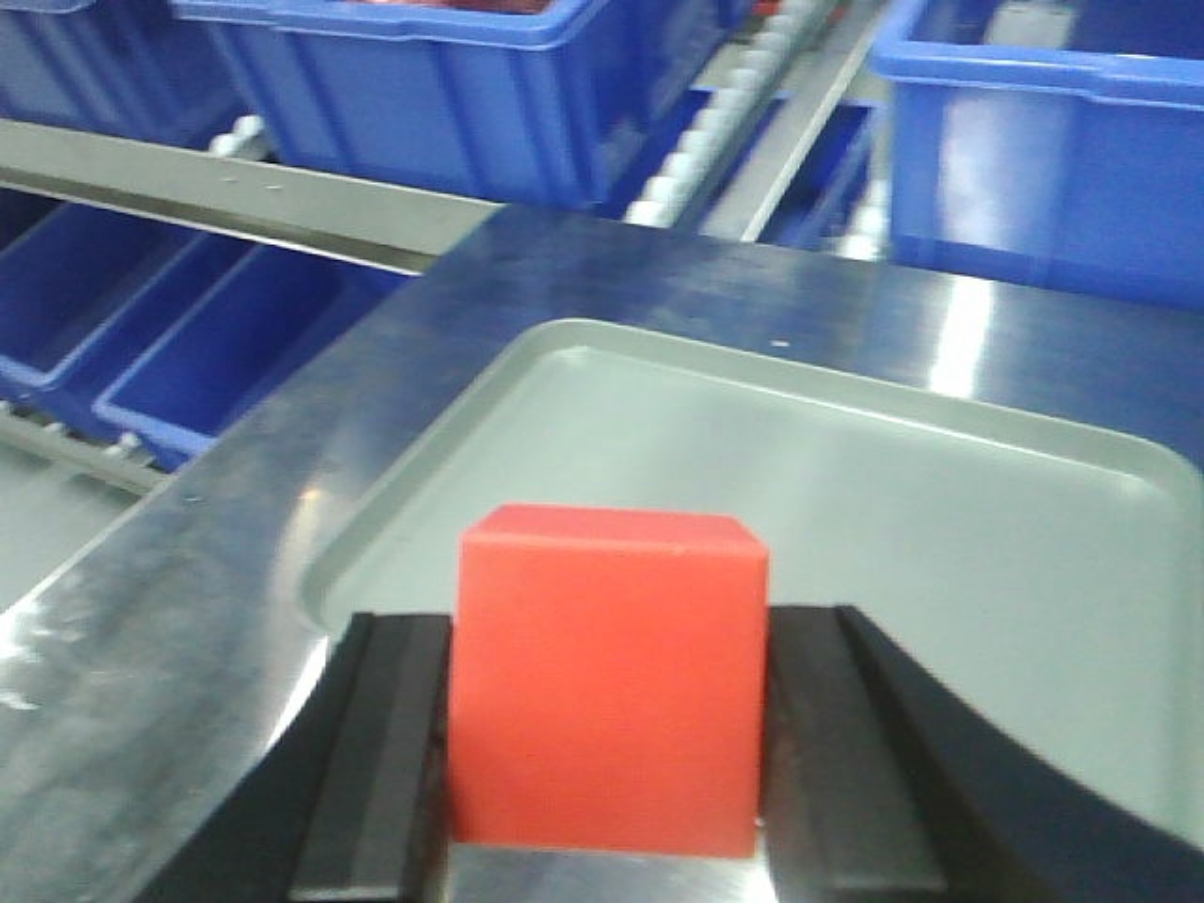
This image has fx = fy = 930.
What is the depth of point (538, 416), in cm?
50.2
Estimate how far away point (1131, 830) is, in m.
0.069
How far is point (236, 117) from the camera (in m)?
1.000
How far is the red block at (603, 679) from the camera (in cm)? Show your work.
Physical span ≈ 3.4 cm
Endpoints: (450, 672), (764, 688)
Span in the image = √((764 − 450)² + (688 − 672)²) = 314 px
Distance from the camera = focal length × physical span ÷ span in the image = 930 × 3.4 ÷ 314 = 10.1 cm
